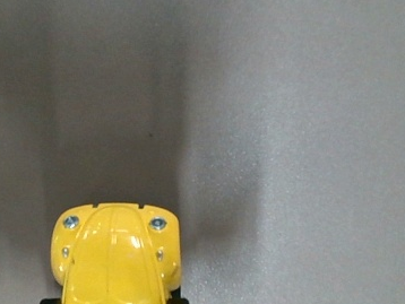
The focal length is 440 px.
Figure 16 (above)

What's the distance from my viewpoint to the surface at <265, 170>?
174 mm
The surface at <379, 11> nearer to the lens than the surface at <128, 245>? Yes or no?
No
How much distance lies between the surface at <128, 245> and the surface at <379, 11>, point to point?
124 mm
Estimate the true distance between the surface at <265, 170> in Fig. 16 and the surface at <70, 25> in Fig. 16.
93 mm
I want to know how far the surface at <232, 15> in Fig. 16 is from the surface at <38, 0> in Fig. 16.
72 mm
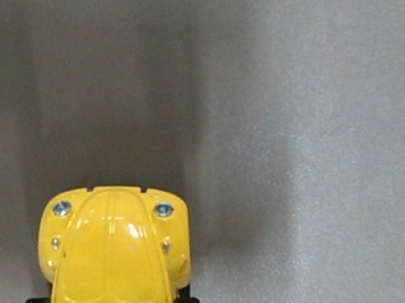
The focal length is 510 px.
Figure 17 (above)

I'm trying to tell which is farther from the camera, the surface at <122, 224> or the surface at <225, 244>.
The surface at <225, 244>
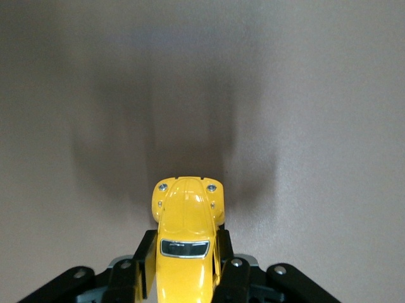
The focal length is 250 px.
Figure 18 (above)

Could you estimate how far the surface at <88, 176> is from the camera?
177 mm
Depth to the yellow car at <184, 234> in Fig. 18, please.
137 mm
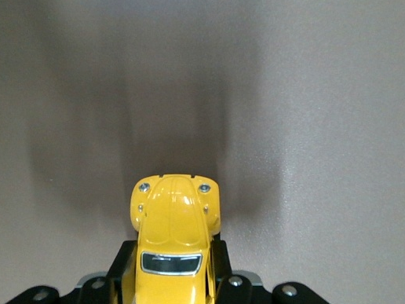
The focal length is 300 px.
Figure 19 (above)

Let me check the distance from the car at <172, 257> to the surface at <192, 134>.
64 mm
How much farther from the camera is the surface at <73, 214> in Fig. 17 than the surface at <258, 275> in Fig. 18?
34 mm
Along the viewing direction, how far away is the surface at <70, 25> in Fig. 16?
160 mm
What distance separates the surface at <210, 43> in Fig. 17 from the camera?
161 mm
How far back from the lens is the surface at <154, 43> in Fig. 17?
160 mm
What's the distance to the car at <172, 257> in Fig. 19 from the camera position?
138 mm
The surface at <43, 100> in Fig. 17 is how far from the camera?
161 mm
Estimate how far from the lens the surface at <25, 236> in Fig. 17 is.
169 mm
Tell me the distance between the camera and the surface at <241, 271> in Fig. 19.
149 mm
